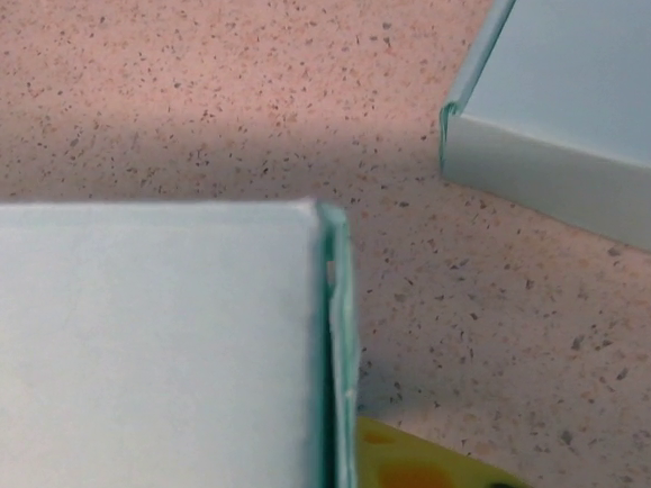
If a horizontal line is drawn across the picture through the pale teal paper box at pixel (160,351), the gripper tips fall below it.
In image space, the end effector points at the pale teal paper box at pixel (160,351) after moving up.
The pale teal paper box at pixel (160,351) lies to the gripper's left.
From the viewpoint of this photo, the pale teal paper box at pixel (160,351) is 6.0 cm away.
